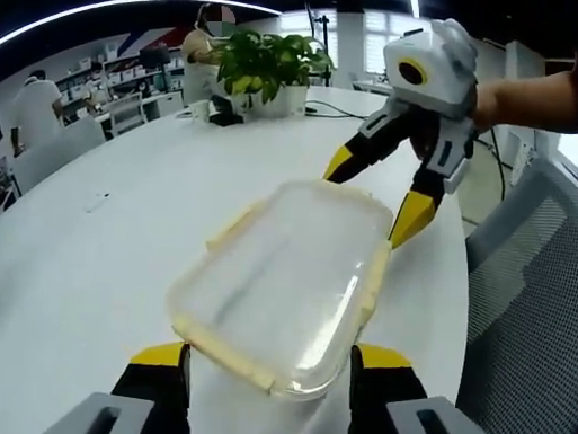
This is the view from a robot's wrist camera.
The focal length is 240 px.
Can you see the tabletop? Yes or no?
Yes.

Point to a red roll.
Not in view.

